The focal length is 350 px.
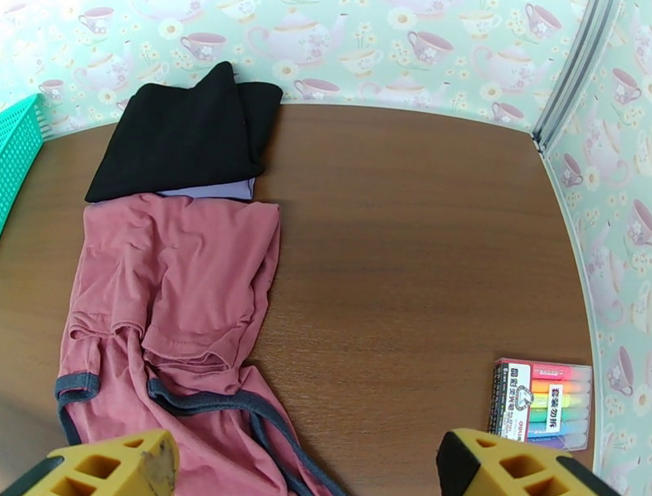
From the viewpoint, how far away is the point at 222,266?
337mm

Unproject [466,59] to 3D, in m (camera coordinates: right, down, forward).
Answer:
(0.209, -0.283, 0.424)

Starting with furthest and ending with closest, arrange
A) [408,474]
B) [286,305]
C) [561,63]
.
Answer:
1. [561,63]
2. [286,305]
3. [408,474]

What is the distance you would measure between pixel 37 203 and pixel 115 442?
1.782 ft

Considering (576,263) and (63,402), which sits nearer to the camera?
(63,402)

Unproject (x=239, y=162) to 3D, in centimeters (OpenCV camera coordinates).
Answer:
(-9.3, -9.3, 36.1)

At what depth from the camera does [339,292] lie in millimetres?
338

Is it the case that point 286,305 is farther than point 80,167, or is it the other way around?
point 80,167

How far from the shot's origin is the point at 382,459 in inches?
10.27

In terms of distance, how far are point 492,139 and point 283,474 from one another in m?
0.503

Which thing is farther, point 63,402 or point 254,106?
point 254,106

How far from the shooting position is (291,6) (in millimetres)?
374

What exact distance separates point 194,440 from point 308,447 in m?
0.105

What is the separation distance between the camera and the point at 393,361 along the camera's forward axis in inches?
12.01

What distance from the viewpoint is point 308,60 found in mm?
454

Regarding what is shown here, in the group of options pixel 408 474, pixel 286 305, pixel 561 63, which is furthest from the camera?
pixel 561 63

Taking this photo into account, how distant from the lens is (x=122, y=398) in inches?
10.91

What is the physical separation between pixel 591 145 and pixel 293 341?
510 mm

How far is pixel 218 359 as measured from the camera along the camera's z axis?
0.295 meters

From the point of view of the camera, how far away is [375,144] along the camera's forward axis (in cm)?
43.6

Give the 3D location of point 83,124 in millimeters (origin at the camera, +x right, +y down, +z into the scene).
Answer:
(-461, -249, 507)

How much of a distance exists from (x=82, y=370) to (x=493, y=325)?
42.9cm

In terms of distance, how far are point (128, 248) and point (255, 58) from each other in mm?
323
